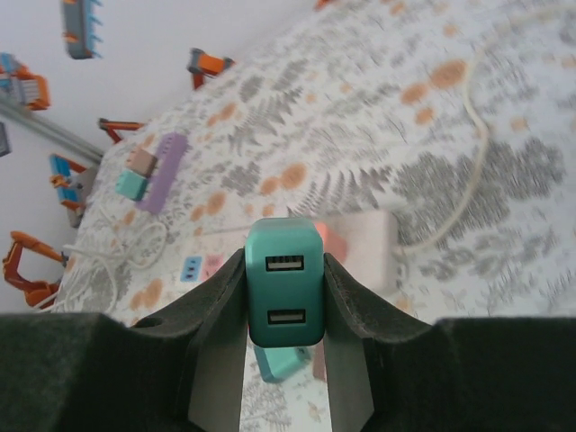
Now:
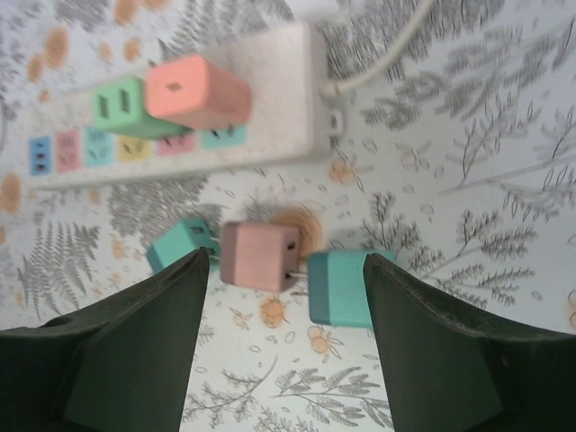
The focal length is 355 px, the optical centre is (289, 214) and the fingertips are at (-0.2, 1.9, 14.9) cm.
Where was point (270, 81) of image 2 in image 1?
[360, 242]
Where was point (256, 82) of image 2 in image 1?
[351, 241]
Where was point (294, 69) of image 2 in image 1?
[377, 237]
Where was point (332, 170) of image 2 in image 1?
[397, 303]
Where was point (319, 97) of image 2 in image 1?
[391, 255]
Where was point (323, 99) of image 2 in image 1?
[394, 256]
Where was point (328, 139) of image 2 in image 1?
[395, 282]
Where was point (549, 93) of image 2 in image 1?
[542, 269]
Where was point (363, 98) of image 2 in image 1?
[420, 259]
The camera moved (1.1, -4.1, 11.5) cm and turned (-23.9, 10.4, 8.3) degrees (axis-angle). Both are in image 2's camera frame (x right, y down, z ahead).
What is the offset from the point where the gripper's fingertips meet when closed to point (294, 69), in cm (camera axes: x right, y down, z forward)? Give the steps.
In image 1: (377, 237)
Lens distortion: small
Without the rotation = (377, 237) rotated by (23.9, -10.4, -8.3) degrees = (305, 76)
Shift in x = 305 - 294 = 11 px
Pixels from centre = 305 - 289 = 16 px
Depth = (focal length * move right - pixels from centre * move ahead) / shift = (355 * 1.1 - 16 * 11.5) / 11 = (390.5 - 184) / 11 = 206.5 / 11 = 18.8 cm
Right of the camera = (x - centre x) * depth / focal length = (294 - 289) * 18.8 / 355 = 0.3 cm
Down from the camera = (y - centre y) * depth / focal length = (69 - 214) * 18.8 / 355 = -7.7 cm
Offset = (right, down, depth) - fingertips = (0.3, -7.7, 18.8) - (-0.2, 1.9, 14.9) = (0.5, -9.6, 3.9) cm
Would the fingertips close on that exact spot? no
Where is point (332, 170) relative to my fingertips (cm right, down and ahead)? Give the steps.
In image 1: (397, 303)
Lens distortion: small
Without the rotation = (397, 303) rotated by (23.9, -10.4, -8.3) degrees = (329, 141)
Shift in y = 141 - 170 = -29 px
Pixels from centre = 141 - 214 = -73 px
Depth = (focal length * move down - pixels from centre * move ahead) / shift = (355 * (-4.1) - (-73) * 11.5) / (-29) = (-1455.5 - (-839.5)) / (-29) = -616 / (-29) = 21.2 cm
Right of the camera = (x - centre x) * depth / focal length = (332 - 289) * 21.2 / 355 = 2.6 cm
Down from the camera = (y - centre y) * depth / focal length = (170 - 214) * 21.2 / 355 = -2.6 cm
Offset = (right, down, depth) - fingertips = (2.6, -2.6, 21.2) - (-0.2, 1.9, 14.9) = (2.8, -4.5, 6.3) cm
Would the fingertips close on that exact spot? no
